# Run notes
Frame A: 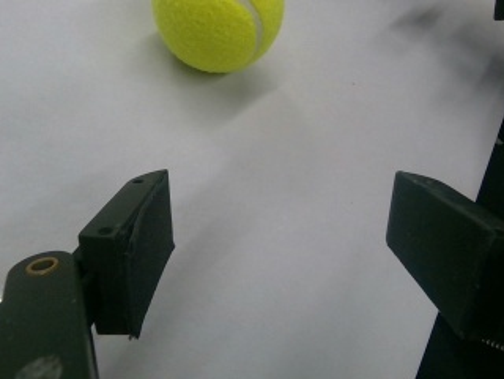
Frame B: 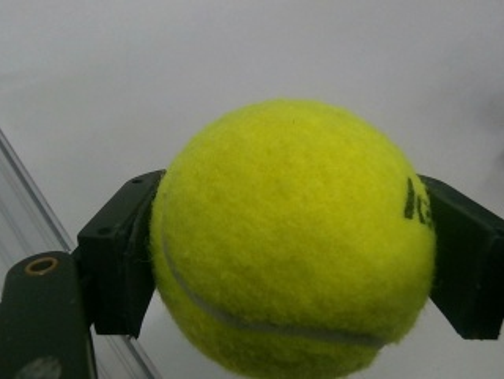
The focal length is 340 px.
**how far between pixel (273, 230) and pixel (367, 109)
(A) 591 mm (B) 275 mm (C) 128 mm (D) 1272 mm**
B

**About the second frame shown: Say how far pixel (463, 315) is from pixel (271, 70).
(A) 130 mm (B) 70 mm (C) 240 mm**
C

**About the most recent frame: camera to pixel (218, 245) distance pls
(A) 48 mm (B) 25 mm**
A

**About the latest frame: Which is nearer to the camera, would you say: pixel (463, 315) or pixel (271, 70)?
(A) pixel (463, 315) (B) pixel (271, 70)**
A

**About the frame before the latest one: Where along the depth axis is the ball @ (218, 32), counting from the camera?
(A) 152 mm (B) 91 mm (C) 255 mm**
A

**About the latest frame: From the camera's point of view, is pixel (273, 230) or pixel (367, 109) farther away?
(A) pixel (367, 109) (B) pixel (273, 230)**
A

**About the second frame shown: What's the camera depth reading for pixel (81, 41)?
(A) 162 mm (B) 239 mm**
B

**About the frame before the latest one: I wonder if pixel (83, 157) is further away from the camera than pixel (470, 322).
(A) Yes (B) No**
A

